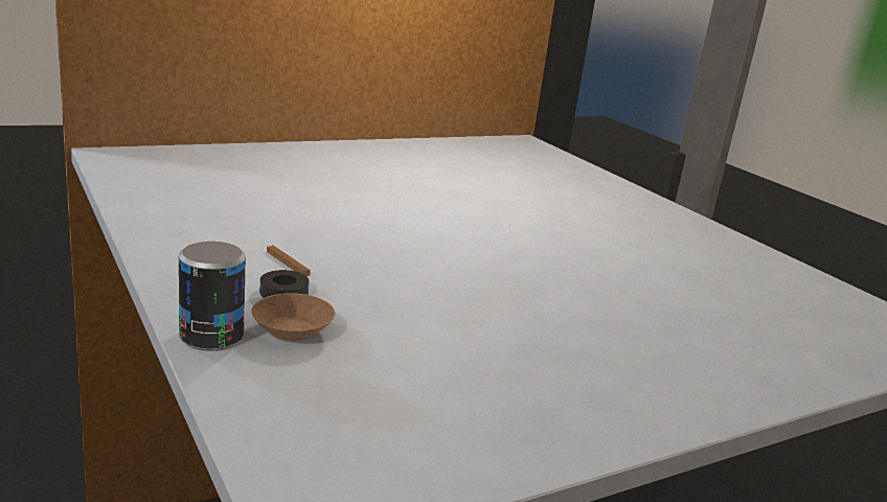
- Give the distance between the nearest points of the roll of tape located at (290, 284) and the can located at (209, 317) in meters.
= 0.083
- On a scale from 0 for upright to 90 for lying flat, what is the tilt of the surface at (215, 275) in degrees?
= 0
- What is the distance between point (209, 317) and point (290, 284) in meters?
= 0.176
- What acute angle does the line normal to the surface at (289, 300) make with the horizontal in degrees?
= 38
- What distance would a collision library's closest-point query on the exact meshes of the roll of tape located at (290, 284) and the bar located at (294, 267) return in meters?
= 0.026
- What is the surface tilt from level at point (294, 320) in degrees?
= 1
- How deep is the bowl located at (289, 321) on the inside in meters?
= 0.022
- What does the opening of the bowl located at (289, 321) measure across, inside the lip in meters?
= 0.097
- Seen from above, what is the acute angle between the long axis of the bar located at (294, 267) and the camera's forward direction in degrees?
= 44
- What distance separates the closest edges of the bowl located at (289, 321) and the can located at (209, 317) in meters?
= 0.010
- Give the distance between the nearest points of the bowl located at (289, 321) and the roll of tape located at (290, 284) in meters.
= 0.024
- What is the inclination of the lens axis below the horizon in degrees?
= 22
